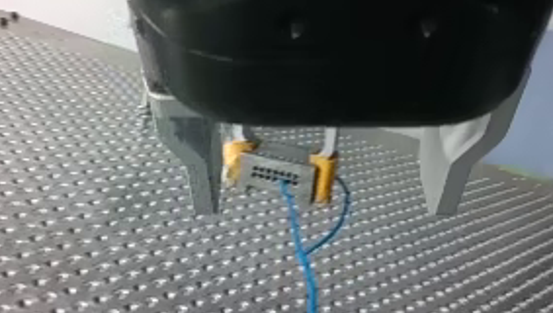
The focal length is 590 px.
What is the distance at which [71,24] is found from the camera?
2.590 feet

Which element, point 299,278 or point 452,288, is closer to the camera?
point 299,278

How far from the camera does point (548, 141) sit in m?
0.897

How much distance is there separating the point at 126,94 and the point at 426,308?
15.25 inches

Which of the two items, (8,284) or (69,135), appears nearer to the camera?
(8,284)

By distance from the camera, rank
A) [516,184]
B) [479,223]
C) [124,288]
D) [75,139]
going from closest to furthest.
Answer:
[124,288], [75,139], [479,223], [516,184]

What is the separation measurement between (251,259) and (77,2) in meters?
0.486

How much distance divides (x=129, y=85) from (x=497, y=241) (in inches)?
16.97

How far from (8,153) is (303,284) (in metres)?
0.266

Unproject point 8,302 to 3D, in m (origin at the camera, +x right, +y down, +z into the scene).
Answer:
(-0.162, 0.088, 0.361)

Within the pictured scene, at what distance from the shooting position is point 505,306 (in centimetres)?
50.4

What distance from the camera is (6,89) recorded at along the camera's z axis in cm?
58.8

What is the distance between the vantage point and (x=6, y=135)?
0.517m

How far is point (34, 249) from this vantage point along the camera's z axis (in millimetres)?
406

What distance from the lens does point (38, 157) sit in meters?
0.503

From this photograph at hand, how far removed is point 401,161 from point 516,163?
210 millimetres

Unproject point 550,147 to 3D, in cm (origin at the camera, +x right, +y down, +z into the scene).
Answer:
(40.4, -1.3, 87.9)

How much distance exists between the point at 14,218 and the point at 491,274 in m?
0.406

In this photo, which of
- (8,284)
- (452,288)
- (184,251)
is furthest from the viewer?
(452,288)

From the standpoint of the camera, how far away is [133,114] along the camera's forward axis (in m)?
0.620

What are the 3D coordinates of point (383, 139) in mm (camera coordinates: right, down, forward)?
(135, -21, 745)

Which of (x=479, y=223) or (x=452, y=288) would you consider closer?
(x=452, y=288)

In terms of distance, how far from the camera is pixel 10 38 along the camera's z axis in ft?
2.280
